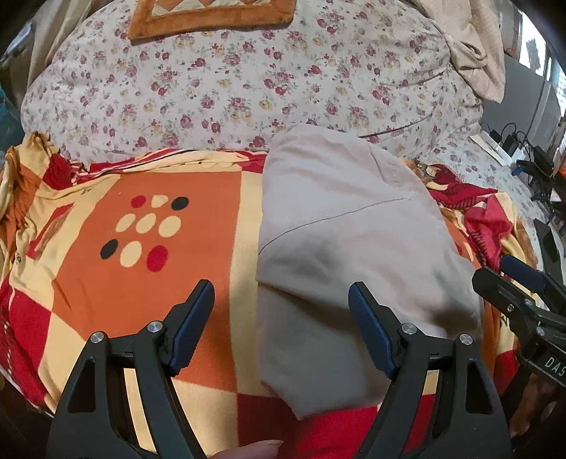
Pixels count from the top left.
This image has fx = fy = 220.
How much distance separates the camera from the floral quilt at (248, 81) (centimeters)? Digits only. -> 37
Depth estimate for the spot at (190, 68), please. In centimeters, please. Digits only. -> 34
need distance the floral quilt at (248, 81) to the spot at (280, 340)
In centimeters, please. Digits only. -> 45
